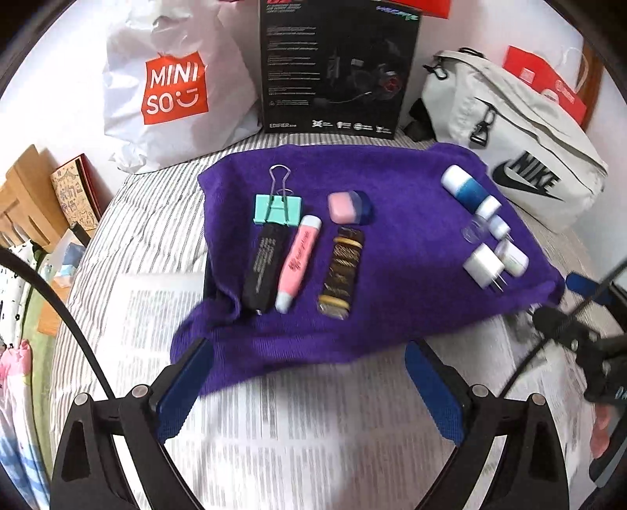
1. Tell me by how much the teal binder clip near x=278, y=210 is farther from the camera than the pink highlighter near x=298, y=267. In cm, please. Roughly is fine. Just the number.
3
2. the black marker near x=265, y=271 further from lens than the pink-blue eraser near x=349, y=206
No
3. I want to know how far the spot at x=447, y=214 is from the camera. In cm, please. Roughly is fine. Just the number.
23
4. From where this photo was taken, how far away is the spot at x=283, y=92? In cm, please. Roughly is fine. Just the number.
27
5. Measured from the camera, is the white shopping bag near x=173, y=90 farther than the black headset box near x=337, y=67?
No
